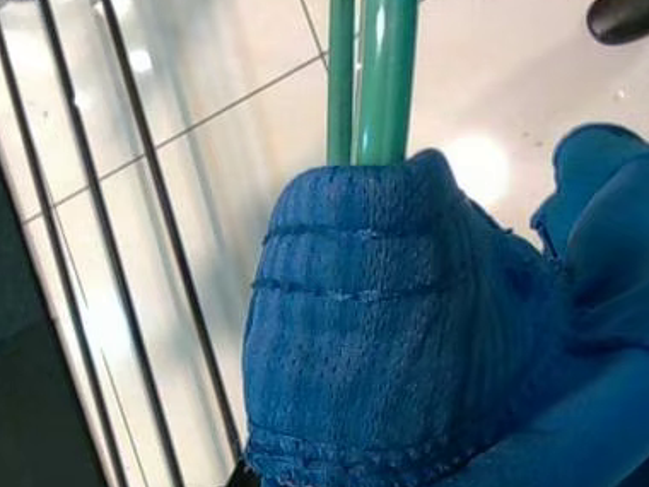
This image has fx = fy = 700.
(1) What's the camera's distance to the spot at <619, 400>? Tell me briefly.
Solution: It's roughly 0.08m from the lens.
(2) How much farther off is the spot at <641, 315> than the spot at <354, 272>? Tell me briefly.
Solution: The spot at <641, 315> is farther by 0.03m.
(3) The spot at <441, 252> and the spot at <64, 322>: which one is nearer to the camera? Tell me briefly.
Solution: The nearer one is the spot at <441, 252>.
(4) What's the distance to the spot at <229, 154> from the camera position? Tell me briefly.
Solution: Maybe 0.98m.
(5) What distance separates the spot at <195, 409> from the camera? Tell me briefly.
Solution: 1.00m.
